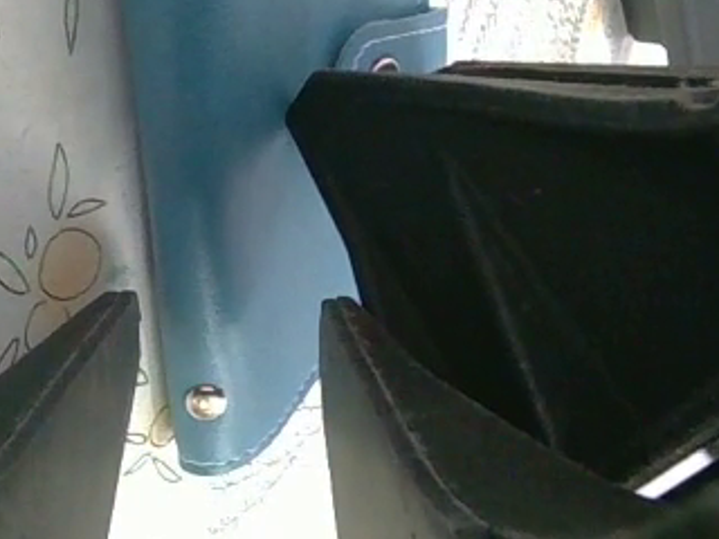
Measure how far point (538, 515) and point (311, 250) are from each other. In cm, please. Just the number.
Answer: 10.7
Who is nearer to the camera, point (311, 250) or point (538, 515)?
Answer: point (538, 515)
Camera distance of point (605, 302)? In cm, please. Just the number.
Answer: 12.0
